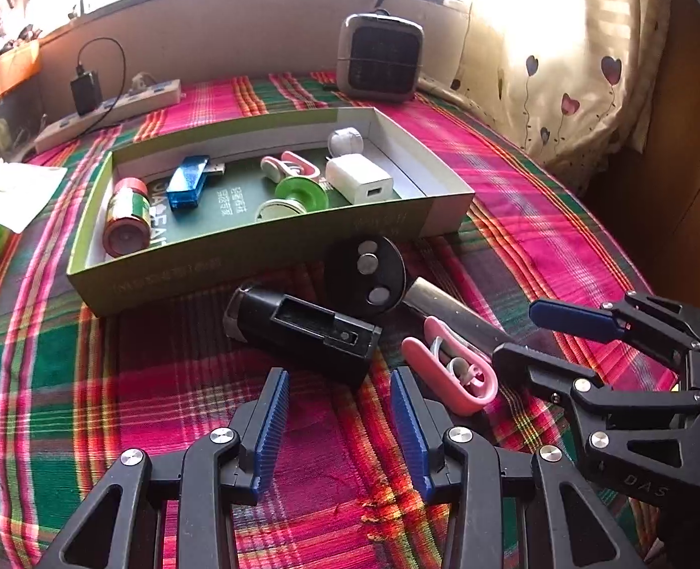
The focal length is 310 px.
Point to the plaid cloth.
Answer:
[61, 382]

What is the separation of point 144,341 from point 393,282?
12.8cm

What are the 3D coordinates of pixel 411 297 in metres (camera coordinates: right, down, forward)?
(0.032, 0.007, 0.158)

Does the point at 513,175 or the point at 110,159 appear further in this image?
the point at 513,175

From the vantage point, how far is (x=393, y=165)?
25.9 centimetres

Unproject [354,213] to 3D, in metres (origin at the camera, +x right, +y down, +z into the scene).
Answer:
(0.003, -0.036, 0.157)

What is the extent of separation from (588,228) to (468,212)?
17.5cm

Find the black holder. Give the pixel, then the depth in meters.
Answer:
[302,331], 0.122 meters

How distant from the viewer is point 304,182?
0.169 meters

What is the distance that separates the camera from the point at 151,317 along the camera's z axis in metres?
0.138

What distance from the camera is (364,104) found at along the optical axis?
369 millimetres

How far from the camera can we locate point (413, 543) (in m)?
0.090

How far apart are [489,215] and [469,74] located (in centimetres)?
50.1

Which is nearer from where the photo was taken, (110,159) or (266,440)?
(266,440)

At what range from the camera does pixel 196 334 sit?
0.137 m

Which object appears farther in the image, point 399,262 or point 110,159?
point 110,159

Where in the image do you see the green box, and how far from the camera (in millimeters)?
[257,250], 149 millimeters

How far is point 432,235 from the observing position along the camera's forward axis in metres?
0.204

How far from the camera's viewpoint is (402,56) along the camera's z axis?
341 mm

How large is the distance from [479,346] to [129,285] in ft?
0.579
